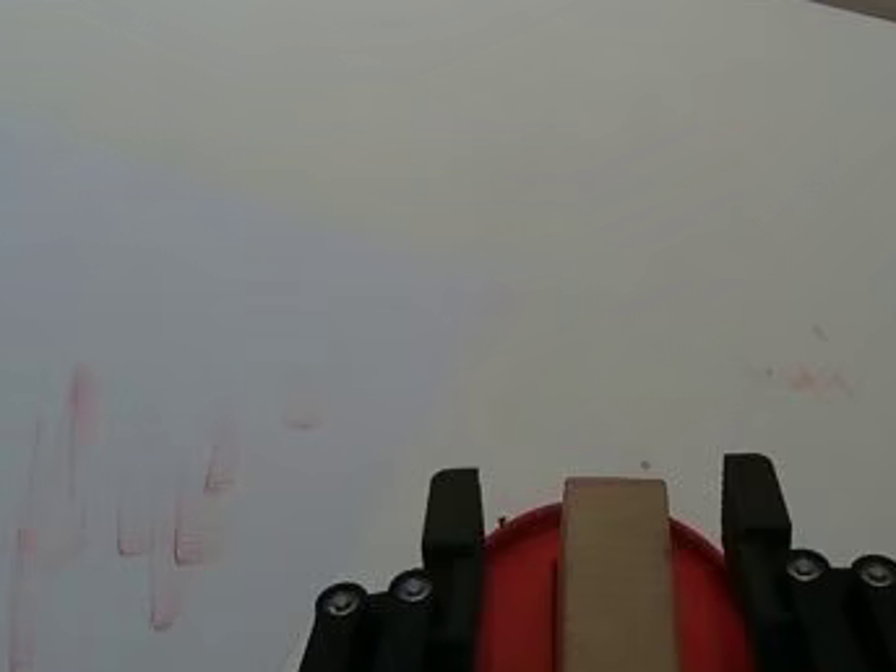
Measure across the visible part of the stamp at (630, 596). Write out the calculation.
Real size ≈ 1.6 cm
Edges: (561, 596), (673, 596)
Size in pixels = 673 − 561 = 112 px
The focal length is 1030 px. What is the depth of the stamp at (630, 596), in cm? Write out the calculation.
Depth = focal length × real size / size in pixels = 1030 × 1.6 / 112 = 14.7 cm
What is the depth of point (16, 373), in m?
0.231
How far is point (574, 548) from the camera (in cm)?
14.8
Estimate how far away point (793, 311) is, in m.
0.272
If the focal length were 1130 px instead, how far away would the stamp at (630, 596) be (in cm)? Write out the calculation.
Depth = focal length × real size / size in pixels = 1130 × 1.6 / 112 = 16.1 cm
